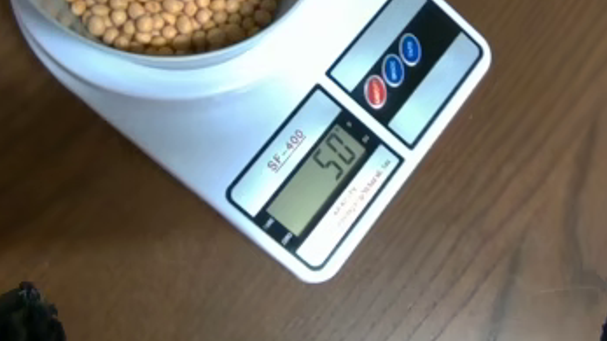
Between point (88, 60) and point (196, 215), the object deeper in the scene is point (196, 215).
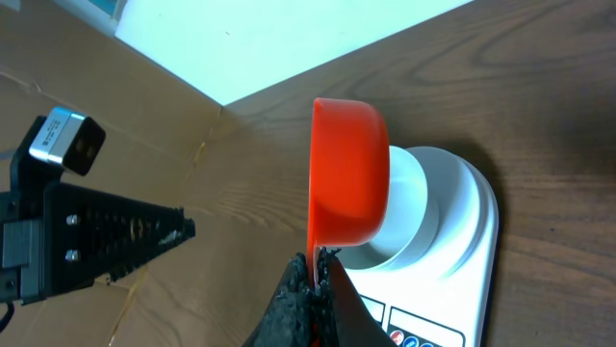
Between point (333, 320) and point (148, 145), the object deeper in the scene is point (148, 145).
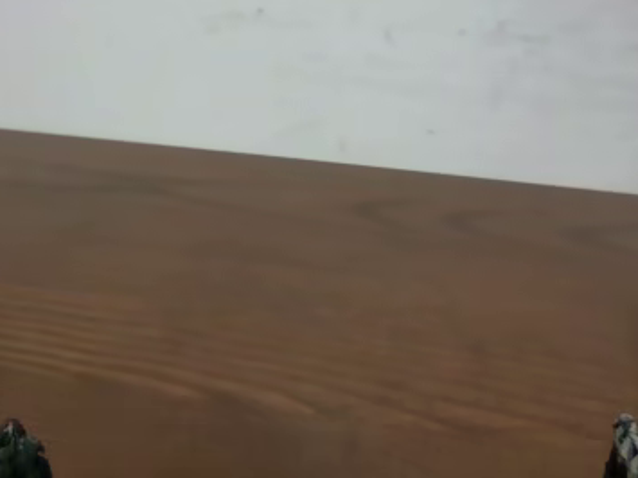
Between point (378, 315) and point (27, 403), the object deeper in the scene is point (378, 315).
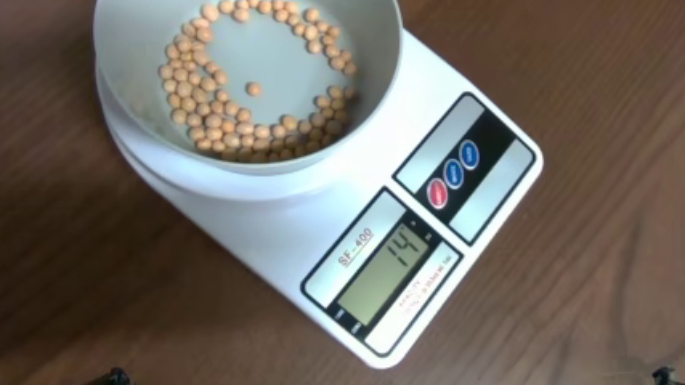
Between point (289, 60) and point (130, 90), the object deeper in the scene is point (289, 60).
